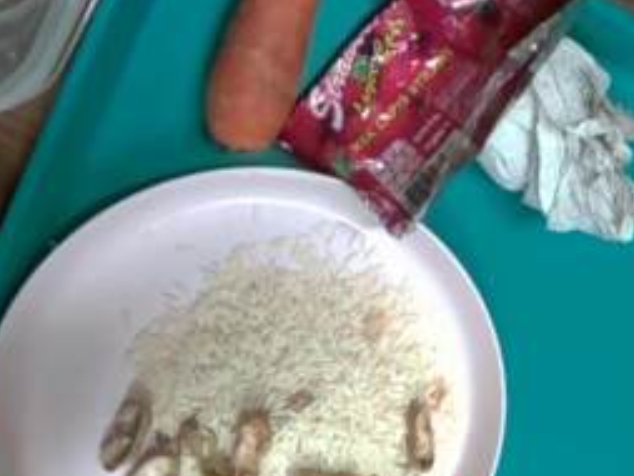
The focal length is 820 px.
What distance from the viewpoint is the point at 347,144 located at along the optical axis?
0.283m

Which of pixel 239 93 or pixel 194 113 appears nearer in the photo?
pixel 239 93

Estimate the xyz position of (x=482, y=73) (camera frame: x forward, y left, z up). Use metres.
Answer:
(0.264, -0.054, 0.054)

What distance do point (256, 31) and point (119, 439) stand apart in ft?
0.495

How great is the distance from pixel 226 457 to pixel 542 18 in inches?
7.34

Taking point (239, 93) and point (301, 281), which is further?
point (301, 281)

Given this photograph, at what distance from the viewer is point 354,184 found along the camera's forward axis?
27.8 cm

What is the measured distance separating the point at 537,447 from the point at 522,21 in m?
0.175

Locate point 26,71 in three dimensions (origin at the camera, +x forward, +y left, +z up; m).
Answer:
(0.183, 0.063, 0.036)

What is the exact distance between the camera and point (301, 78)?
0.955 feet

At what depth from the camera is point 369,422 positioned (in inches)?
11.87

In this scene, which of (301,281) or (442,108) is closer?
(442,108)

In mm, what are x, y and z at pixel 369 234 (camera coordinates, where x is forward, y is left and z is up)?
(295, -20, 1)

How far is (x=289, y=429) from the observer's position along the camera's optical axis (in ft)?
0.960

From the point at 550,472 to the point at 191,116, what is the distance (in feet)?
0.675

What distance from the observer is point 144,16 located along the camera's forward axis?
0.279m

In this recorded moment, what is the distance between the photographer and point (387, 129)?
0.285 metres

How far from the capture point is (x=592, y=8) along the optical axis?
0.970 feet

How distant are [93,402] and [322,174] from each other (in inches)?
4.48

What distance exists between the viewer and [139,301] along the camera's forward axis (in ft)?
0.954

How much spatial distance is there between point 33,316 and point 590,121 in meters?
0.197
